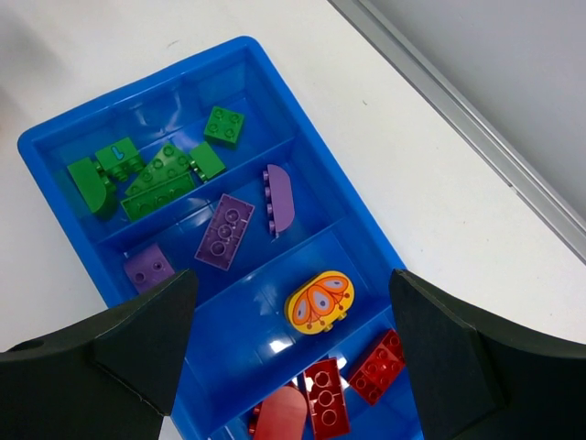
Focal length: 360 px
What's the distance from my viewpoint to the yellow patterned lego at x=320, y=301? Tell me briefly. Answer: Somewhere near 0.312 m.
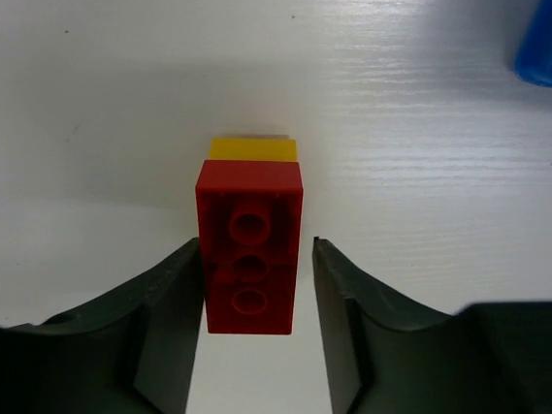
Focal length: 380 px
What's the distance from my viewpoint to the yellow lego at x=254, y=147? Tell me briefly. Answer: Somewhere near 0.138 m.
